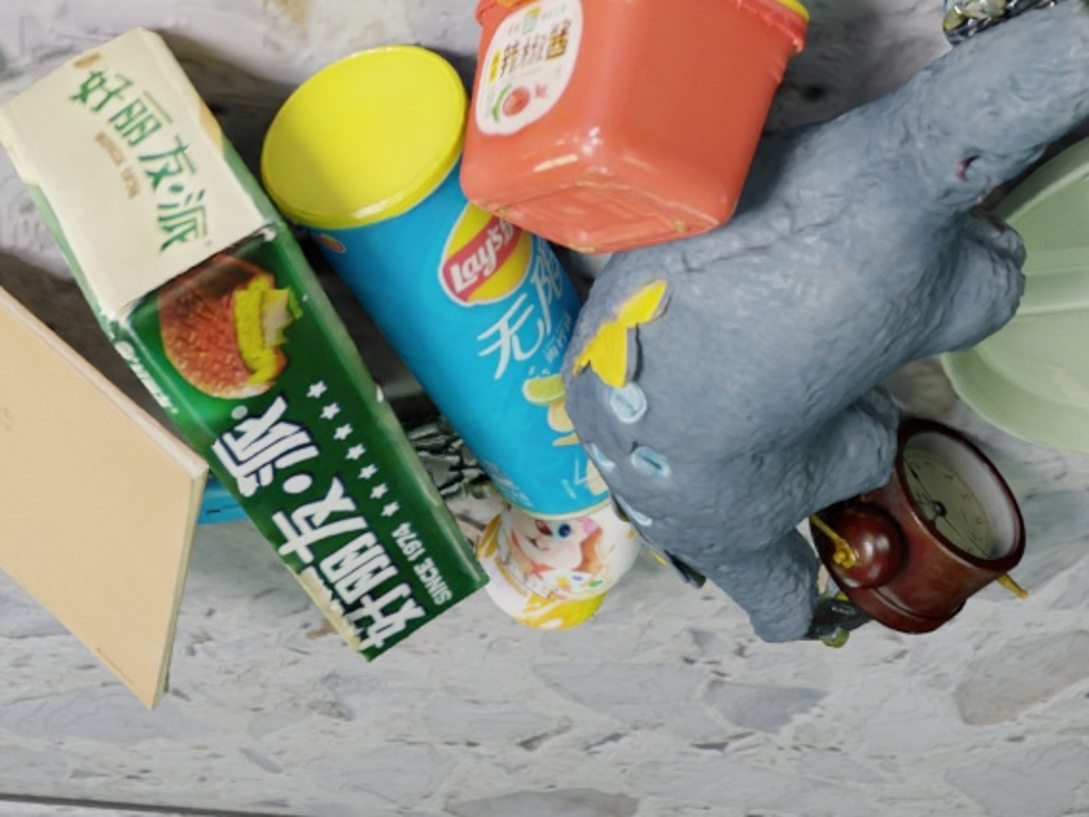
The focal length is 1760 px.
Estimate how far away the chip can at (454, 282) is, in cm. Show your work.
Opposite edges: (329, 64), (577, 515)
Real size parallel to the image plane ≈ 18.6 cm
Size in the image = √((577 − 329)² + (515 − 64)²) = 515 px
Depth = focal length × real size / size in the image = 1760 × 18.6 / 515 = 63.6 cm
